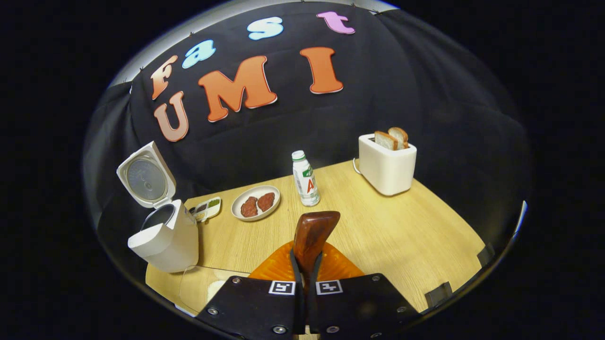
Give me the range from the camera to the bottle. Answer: 40.4 cm
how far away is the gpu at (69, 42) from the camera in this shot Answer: I don't see the gpu anywhere in the frame.
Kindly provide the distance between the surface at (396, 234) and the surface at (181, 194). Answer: 127.4 cm
